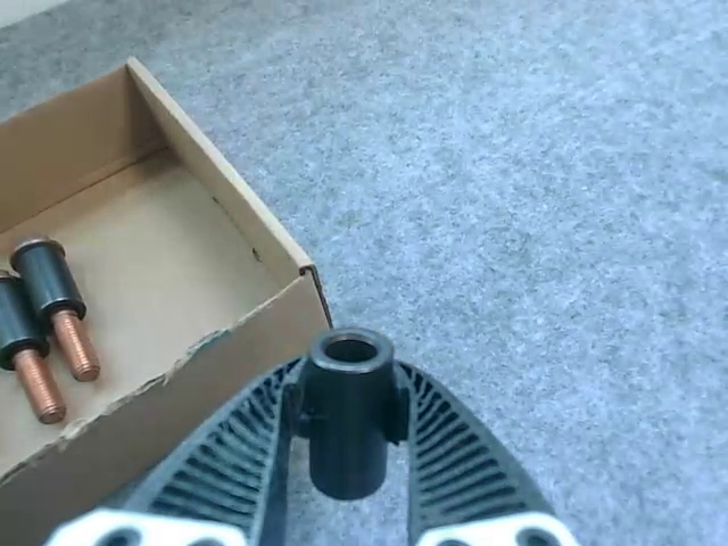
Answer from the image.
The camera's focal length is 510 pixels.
width (the black cylindrical sleeve at (347,440)):
0.018 meters
the black cylindrical sleeve at (347,440) camera distance:
0.118 meters
the black cylindrical sleeve at (347,440) end-to-end length:
0.041 meters
